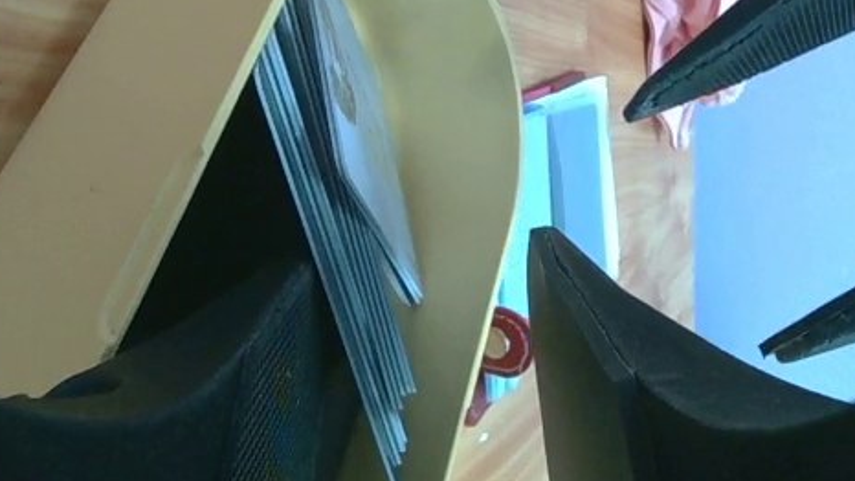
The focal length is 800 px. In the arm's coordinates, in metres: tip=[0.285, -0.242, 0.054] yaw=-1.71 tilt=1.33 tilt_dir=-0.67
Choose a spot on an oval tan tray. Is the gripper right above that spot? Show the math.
Oval tan tray: pixel (24, 311)
Going straight down, the gripper lands at: (380, 237)
Offset right in the picture ≈ -0.071 m
Offset up in the picture ≈ -0.009 m
Picture right, in the arm's axes = (cos(yaw), sin(yaw)) = (cos(-1.71), sin(-1.71)) = (-0.139, -0.990)
Picture up, in the arm's axes = (-sin(yaw), cos(yaw)) = (0.990, -0.139)
Move = offset right * picture right + offset up * picture up = -0.071 * (-0.139, -0.990) + (-0.009) * (0.990, -0.139) = (0.001, 0.072) m
Target = tip + move = (0.285, -0.242) + (0.001, 0.072) = (0.286, -0.170) m
Length of the move = sqrt(0.001^2 + 0.072^2) = 0.072 m
Lined up (within 0.02 m)? 0.072 >= 0.02, so no
